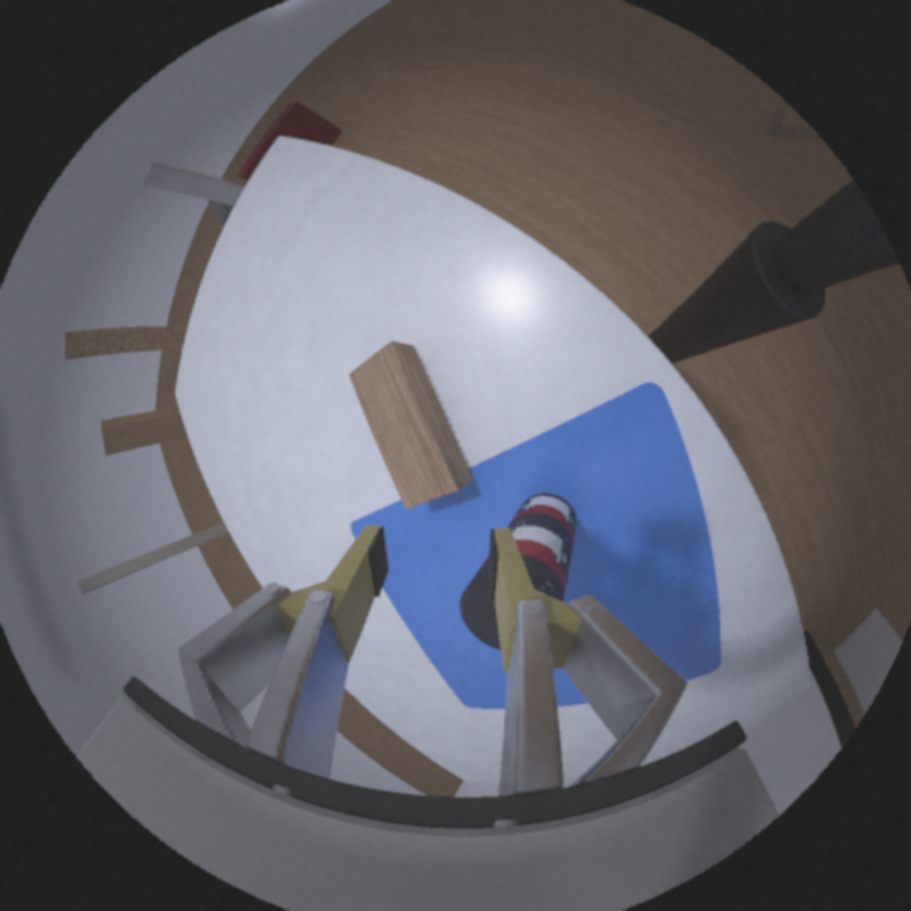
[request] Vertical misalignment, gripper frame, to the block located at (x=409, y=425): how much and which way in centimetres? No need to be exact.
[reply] up by 3 cm
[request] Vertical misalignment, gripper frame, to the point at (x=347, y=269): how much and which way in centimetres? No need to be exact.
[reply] up by 20 cm
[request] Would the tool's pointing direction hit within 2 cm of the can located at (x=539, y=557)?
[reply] no
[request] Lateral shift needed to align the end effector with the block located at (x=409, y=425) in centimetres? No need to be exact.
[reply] left by 3 cm
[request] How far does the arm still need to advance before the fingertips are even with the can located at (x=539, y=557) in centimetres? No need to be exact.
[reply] 3 cm
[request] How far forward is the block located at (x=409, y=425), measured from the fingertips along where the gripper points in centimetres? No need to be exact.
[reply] 14 cm
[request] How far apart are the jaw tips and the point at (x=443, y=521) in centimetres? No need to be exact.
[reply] 18 cm
